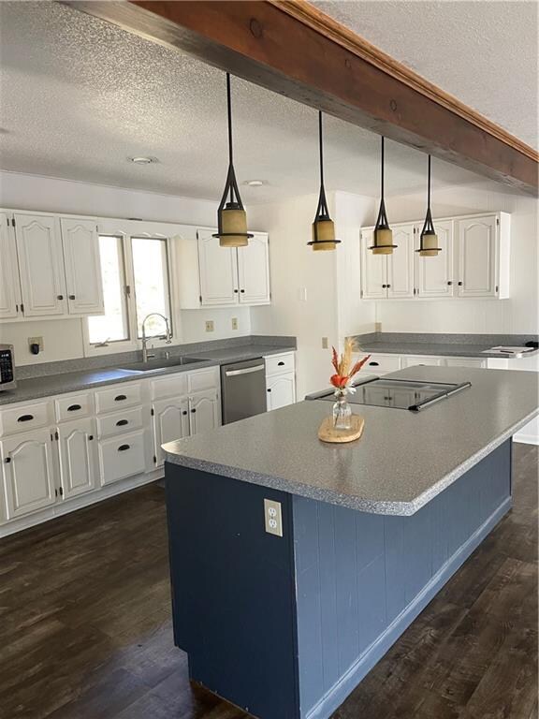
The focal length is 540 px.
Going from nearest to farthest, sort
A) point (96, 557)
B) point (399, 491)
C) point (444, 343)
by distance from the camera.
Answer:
point (399, 491) → point (96, 557) → point (444, 343)

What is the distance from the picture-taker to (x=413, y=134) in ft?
8.28

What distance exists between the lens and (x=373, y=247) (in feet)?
10.2

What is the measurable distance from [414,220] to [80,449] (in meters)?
3.85

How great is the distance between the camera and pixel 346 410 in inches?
86.7

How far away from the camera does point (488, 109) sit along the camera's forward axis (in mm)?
2881

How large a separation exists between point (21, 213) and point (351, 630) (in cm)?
328

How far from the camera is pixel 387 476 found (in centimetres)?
174

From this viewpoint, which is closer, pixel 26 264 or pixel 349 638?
pixel 349 638

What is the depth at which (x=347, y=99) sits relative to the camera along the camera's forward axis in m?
2.06

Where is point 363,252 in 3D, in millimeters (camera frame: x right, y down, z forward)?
(983, -1120, 5664)

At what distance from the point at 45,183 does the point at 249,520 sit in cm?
342

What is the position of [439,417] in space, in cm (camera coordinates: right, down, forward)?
(79, 27, 251)

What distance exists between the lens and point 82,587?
289cm

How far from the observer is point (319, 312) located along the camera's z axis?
18.2 ft

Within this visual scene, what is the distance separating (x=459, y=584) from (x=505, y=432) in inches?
41.5

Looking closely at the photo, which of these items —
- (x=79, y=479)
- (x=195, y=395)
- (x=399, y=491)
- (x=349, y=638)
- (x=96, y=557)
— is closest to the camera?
(x=399, y=491)

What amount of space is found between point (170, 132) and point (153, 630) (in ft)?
8.61

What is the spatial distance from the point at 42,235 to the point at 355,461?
2976 millimetres

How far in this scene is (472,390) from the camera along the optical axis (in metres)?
3.07

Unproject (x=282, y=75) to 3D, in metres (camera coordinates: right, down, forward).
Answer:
(0.04, -0.93, 1.77)

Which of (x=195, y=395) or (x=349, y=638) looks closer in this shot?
(x=349, y=638)

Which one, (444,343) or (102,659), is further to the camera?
(444,343)
